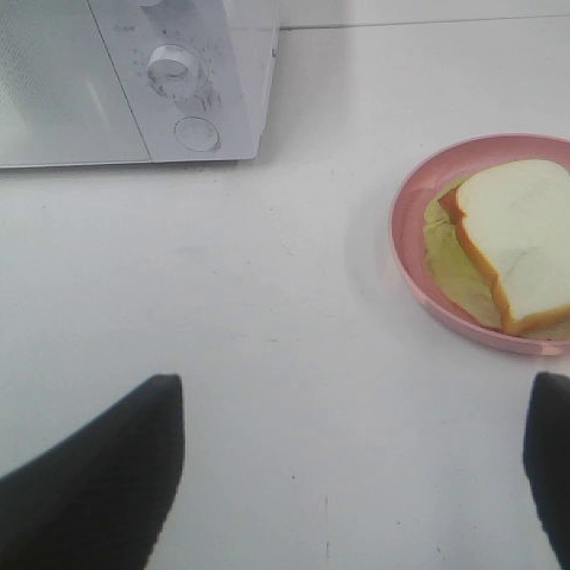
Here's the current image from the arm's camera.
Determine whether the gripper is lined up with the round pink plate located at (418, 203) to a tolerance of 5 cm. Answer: No.
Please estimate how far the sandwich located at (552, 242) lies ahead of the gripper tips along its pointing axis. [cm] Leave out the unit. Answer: 27.0
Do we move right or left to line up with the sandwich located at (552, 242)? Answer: right
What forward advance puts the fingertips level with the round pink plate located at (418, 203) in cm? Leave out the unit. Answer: 36.1
